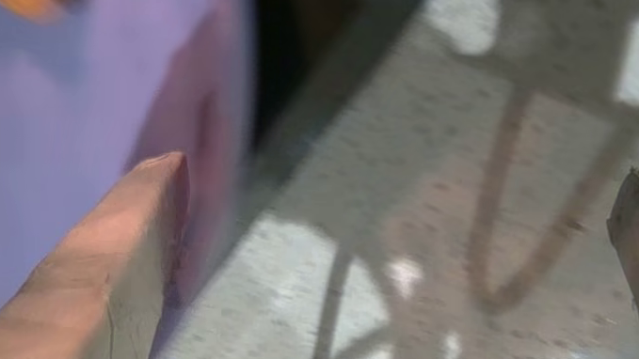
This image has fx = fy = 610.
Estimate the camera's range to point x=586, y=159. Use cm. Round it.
16 cm
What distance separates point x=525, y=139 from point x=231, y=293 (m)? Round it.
0.12 m
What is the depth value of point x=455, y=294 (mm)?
182 mm
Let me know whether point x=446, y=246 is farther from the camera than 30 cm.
no
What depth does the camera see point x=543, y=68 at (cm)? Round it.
16 cm
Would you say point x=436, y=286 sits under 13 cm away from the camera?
no
